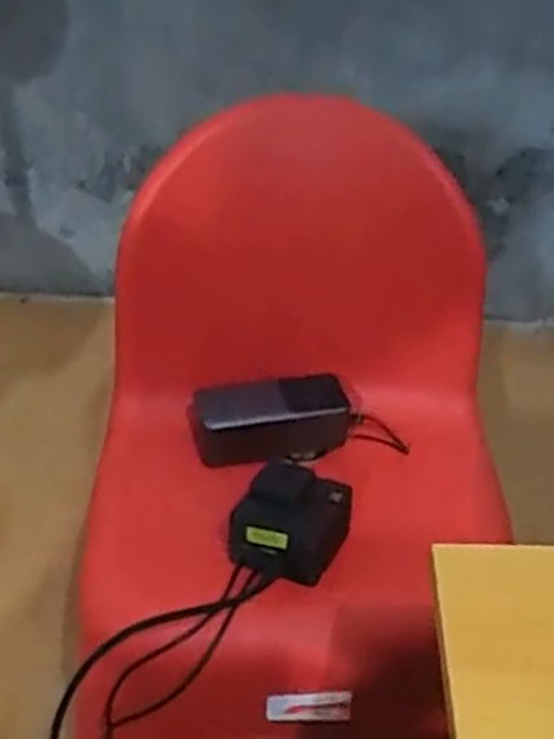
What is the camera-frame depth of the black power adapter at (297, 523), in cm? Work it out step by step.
Edges: (237, 502), (343, 544)
Real size across the line of sight ≈ 8.7 cm
Size in pixels = √((343 - 237)² + (544 - 502)²) = 114 px
Focal length ≈ 900 px
Distance = focal length · real size / size in pixels = 900 · 8.7 / 114 = 68.7 cm
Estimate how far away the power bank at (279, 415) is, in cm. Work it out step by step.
Edges: (190, 429), (351, 409)
Real size across the line of sight ≈ 14.3 cm
Size in pixels = √((351 - 190)² + (429 - 409)²) = 162 px
Distance = focal length · real size / size in pixels = 900 · 14.3 / 162 = 79.4 cm
